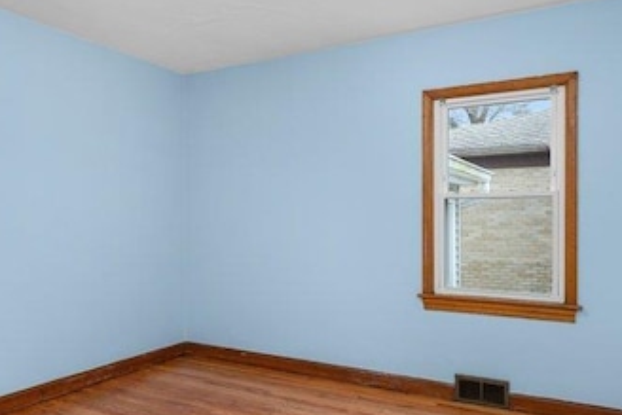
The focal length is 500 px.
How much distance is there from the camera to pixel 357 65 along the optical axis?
13.8 ft

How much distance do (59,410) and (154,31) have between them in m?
2.86

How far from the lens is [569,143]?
3.50m

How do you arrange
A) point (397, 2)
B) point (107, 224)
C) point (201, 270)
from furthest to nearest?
point (201, 270) → point (107, 224) → point (397, 2)

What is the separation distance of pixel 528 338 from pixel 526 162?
48.5 inches

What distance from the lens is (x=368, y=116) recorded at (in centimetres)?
414

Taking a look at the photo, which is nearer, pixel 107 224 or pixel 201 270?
pixel 107 224

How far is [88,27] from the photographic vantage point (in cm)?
369

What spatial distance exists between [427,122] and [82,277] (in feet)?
9.70

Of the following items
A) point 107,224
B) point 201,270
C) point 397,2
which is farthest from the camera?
point 201,270

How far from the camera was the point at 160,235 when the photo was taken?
15.3 ft

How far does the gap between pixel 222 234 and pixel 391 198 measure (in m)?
1.69

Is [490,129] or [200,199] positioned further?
[200,199]

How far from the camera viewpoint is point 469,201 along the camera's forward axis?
152 inches

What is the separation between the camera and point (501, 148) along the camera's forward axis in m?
3.80

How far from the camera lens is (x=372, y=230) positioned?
13.5 ft

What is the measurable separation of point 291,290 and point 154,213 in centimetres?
147

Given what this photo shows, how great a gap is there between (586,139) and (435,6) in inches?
52.3

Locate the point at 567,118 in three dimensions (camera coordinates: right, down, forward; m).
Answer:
(1.69, -0.59, 3.52)

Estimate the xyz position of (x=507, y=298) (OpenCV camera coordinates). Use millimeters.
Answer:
(1358, 641, 3649)

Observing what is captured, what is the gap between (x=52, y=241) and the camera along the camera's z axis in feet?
11.9

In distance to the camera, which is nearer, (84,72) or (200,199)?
(84,72)

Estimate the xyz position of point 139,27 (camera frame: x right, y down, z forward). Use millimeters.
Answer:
(-1308, -1358, 3727)
